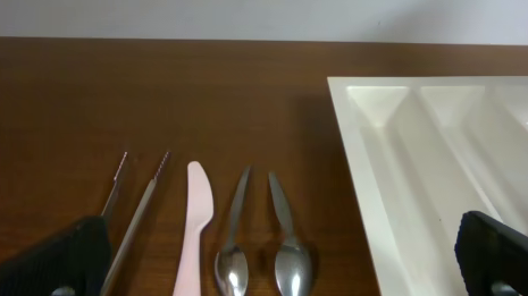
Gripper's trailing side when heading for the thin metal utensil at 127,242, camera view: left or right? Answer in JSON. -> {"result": "right"}
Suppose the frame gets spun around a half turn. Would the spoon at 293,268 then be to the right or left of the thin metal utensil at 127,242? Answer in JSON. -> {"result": "left"}
